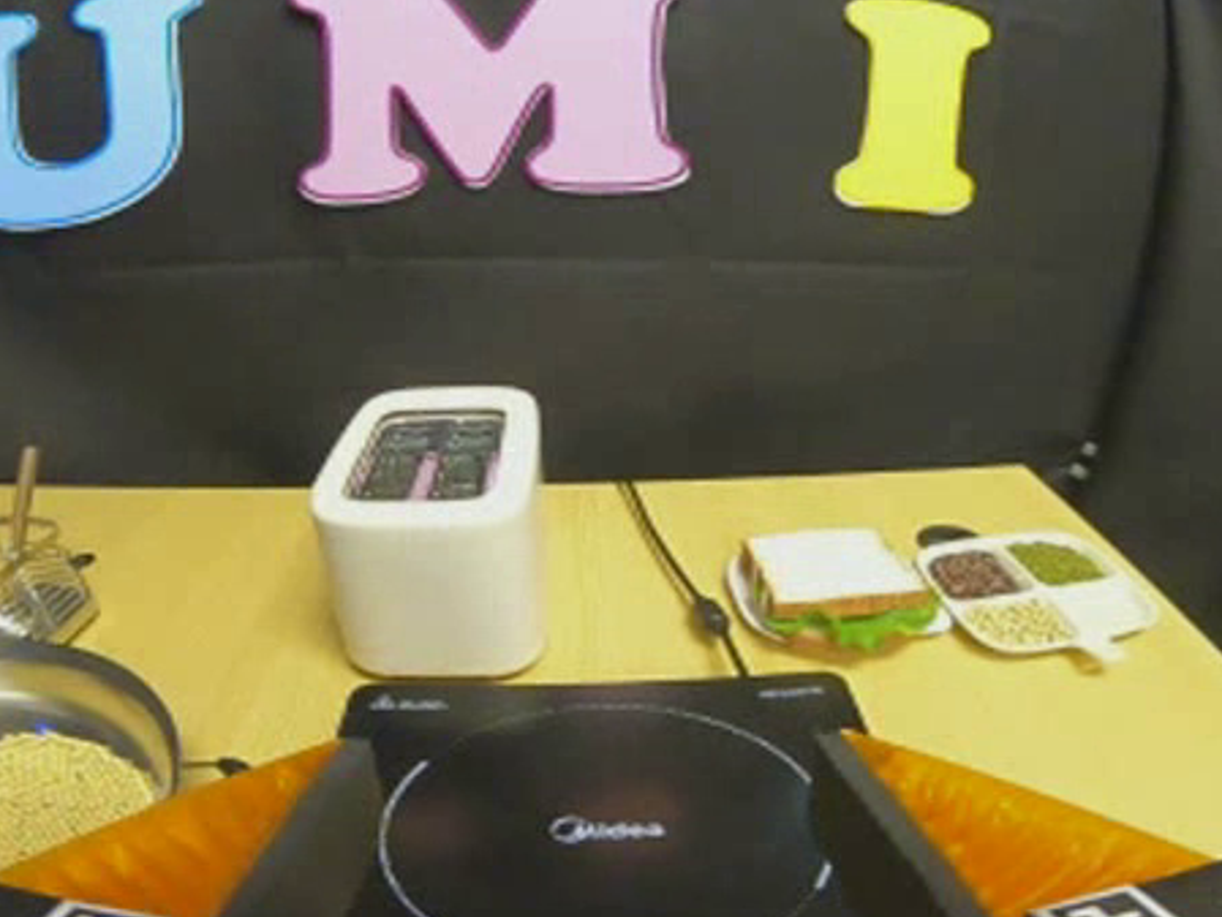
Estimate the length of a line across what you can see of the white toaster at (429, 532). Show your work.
Actual size ≈ 12.4 cm
Opposite edges: (320, 536), (540, 529)
Apparent size = √((540 − 320)² + (536 − 529)²) = 220 px
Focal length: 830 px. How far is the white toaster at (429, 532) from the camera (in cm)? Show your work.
Distance from the camera = focal length × actual size / apparent size = 830 × 12.4 / 220 = 46.8 cm
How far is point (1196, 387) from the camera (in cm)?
76.1
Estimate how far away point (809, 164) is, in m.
0.722
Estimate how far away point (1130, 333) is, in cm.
83.4
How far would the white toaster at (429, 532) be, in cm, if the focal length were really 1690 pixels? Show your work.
Distance from the camera = focal length × actual size / apparent size = 1690 × 12.4 / 220 = 95.3 cm
